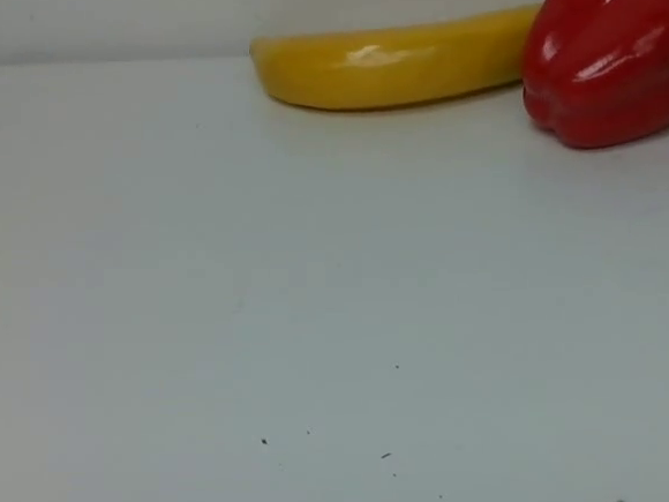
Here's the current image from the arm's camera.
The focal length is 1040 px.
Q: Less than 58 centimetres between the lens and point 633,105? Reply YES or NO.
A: YES.
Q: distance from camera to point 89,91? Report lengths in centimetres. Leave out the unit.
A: 54.1
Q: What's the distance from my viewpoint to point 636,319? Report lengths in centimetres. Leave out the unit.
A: 37.6
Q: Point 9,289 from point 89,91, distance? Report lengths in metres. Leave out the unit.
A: 0.162
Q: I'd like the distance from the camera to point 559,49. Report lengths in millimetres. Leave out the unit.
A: 450
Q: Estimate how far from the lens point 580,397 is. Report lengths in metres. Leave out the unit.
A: 0.344
